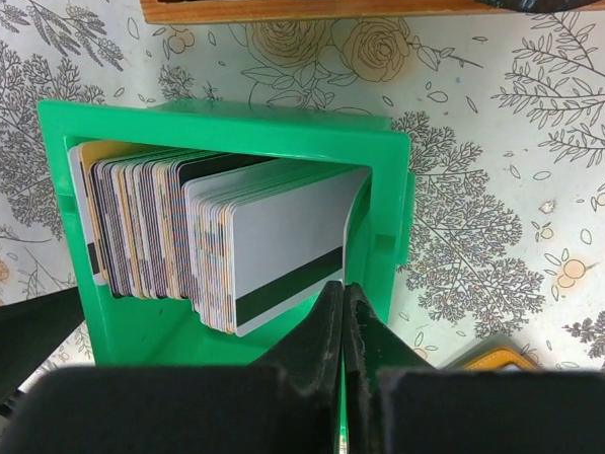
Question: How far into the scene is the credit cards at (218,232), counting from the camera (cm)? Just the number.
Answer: 13

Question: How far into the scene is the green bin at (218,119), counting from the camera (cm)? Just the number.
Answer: 13

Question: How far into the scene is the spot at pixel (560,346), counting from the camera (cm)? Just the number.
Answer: 22

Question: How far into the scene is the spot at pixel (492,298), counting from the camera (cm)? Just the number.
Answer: 22

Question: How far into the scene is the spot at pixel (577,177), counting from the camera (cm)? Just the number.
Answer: 19

